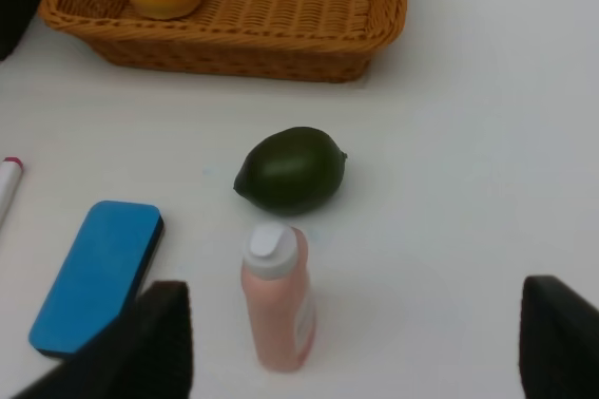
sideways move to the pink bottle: left 1.3 inches
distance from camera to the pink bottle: 12.2 inches
